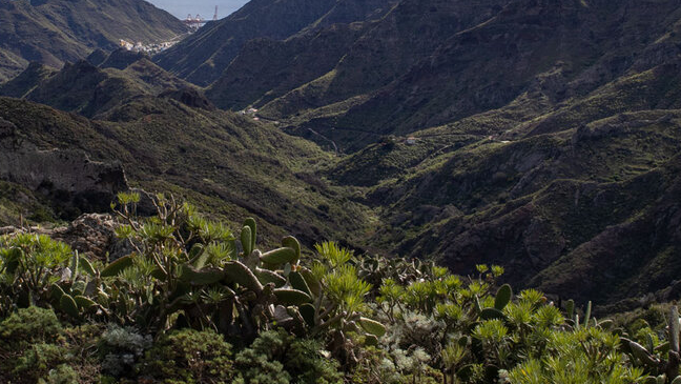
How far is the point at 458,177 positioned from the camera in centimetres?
8270

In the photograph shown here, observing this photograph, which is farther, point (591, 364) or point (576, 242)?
point (576, 242)

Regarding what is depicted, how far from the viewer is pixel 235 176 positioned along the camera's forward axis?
75265 mm

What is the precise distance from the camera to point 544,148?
257ft

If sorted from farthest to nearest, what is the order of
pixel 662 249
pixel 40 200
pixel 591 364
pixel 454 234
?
pixel 454 234 → pixel 662 249 → pixel 40 200 → pixel 591 364

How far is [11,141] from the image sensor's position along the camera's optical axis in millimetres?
48610

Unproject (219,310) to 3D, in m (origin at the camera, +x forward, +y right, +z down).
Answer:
(9.18, -1.51, 1.43)

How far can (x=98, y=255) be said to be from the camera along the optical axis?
1436 cm

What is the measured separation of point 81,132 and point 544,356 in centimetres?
5890

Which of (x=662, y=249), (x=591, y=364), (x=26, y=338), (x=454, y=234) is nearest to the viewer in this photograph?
(x=591, y=364)

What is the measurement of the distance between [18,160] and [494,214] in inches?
1643

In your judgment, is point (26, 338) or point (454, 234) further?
point (454, 234)

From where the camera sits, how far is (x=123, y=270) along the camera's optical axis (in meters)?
9.22

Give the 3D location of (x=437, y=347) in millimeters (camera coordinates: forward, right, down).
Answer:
(10358, 1200, 1992)

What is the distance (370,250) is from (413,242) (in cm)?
456

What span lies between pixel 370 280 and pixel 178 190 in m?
42.0

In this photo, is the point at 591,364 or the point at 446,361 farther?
the point at 446,361

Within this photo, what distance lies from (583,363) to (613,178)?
6518 cm

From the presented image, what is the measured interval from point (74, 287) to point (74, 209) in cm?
3710

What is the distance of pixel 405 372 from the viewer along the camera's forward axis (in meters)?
9.65

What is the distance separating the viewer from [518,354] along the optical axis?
31.8 ft

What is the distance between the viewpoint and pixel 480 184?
80.7 meters

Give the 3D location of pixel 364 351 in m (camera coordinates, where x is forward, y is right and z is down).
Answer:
(9.73, 0.24, 1.96)
